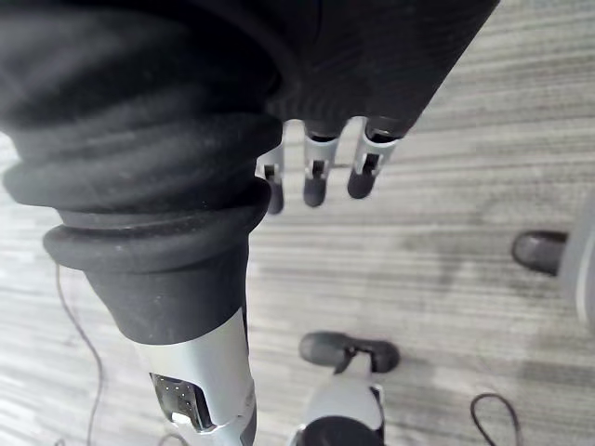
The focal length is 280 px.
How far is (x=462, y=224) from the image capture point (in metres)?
0.539

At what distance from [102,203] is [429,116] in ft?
2.115

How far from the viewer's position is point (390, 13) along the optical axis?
0.055 m

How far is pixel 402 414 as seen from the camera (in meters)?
0.549

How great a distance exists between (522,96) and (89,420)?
1.339 metres

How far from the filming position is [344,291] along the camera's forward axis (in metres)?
0.599

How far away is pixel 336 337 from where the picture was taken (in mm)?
596

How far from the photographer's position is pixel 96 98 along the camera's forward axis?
0.132 feet

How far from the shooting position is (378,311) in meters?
0.574

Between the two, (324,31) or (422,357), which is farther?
(422,357)

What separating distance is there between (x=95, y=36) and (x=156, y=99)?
10mm

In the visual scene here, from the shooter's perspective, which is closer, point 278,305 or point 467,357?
point 467,357

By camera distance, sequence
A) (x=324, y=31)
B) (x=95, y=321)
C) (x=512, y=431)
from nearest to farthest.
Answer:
(x=324, y=31)
(x=512, y=431)
(x=95, y=321)

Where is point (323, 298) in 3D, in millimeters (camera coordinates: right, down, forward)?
(72, 140, 613)

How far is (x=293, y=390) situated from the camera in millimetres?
620

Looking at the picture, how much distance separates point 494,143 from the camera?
52.7 centimetres

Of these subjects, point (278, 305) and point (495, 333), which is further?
point (278, 305)

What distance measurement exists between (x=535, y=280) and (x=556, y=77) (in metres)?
0.368

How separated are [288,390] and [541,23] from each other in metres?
0.882

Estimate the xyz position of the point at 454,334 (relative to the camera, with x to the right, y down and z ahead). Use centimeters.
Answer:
(30.7, 18.8, 53.1)

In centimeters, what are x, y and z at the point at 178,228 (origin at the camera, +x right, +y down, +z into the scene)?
(-2.2, -0.1, 5.5)

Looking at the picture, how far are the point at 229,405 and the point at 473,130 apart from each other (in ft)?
2.101

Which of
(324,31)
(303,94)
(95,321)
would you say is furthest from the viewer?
(95,321)
